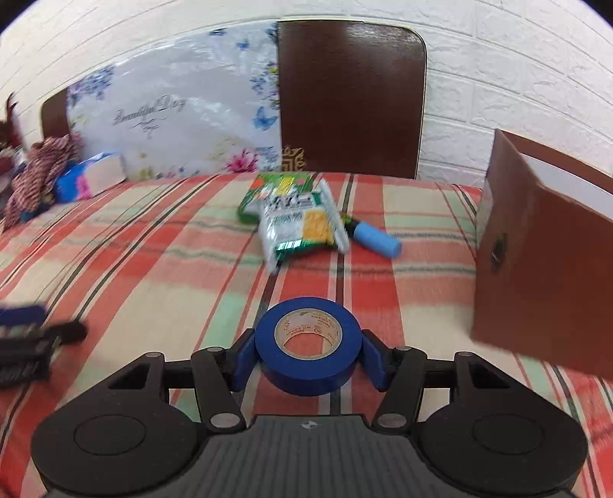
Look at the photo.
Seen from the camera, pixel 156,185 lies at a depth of 38.6 cm.
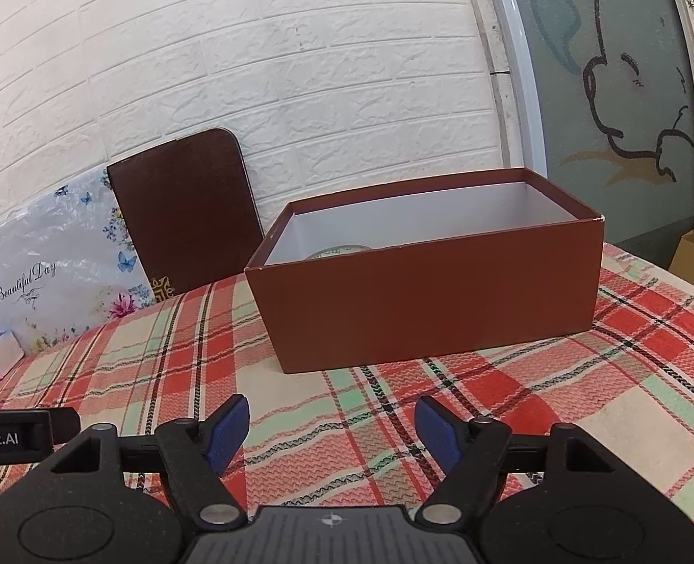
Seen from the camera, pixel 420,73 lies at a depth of 58.6 cm.
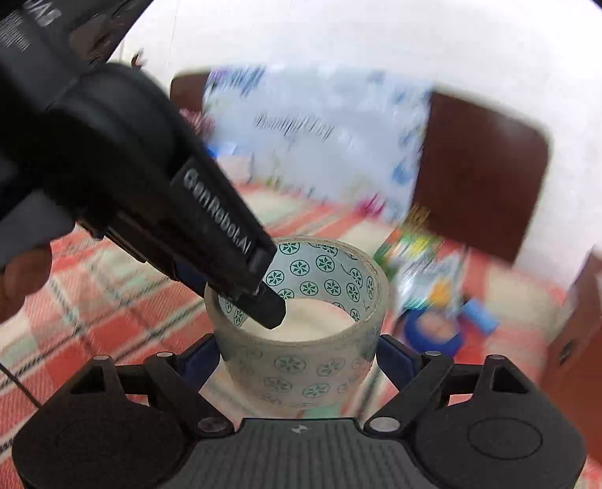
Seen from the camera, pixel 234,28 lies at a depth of 52.5 cm.
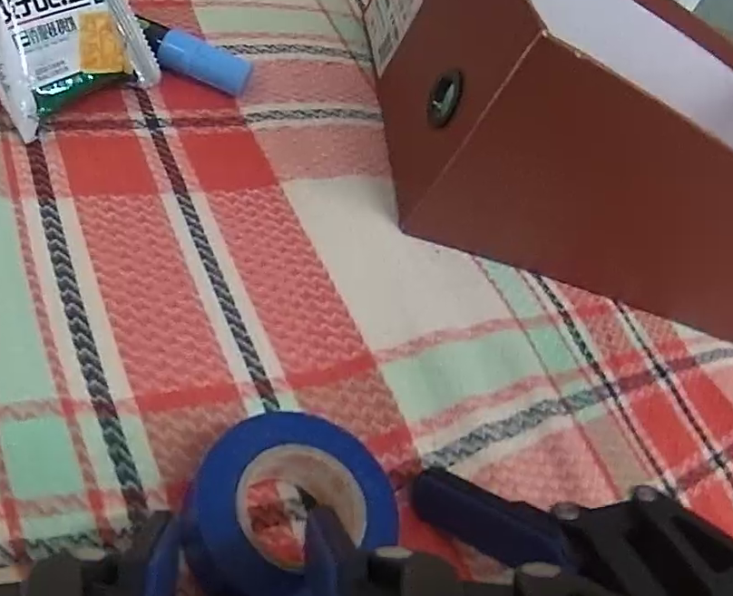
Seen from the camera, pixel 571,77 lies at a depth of 21.5 cm.
